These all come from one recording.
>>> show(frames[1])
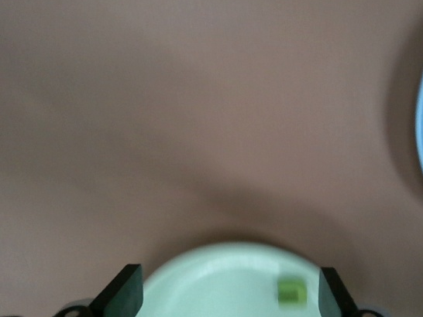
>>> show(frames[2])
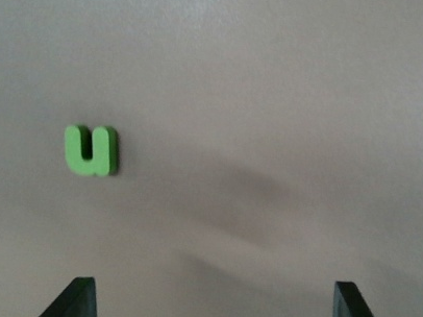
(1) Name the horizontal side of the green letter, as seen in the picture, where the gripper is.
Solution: right
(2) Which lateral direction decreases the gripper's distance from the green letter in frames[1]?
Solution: right
